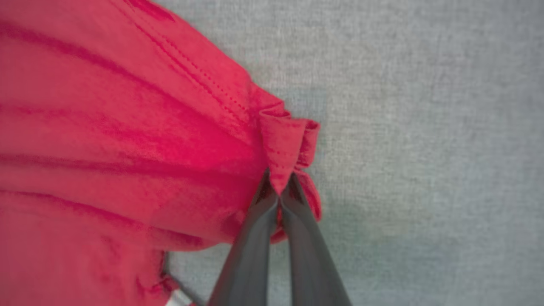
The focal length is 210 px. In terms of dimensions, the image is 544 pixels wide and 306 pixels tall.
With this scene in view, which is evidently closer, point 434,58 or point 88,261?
point 434,58

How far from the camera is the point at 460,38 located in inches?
3.29

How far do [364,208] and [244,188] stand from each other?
0.057 metres

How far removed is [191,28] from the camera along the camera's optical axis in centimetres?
8.5

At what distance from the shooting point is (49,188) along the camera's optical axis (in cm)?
9.4

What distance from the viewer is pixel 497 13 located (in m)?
0.081

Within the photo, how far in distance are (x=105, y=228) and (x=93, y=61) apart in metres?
0.078

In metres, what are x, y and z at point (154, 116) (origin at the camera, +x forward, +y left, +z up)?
(0.090, 0.052, 0.016)

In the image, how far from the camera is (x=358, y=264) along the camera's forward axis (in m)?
0.103

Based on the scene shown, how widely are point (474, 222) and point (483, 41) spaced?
0.082 m

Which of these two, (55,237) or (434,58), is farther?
(55,237)

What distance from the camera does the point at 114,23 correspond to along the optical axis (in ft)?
0.266

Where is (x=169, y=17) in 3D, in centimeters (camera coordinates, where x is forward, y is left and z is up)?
(8.3, 4.2, 5.6)

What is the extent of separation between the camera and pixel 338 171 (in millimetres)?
95

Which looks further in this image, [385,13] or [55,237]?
[55,237]

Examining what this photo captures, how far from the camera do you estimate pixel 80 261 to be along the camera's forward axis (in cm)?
10.8

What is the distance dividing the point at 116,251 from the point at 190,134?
0.249ft

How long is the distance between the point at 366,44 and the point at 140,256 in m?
0.146

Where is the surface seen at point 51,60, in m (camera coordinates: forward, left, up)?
(0.087, 0.099, 0.041)

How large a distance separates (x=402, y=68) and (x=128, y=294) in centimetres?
17.4

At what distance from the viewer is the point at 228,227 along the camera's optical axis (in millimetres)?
93
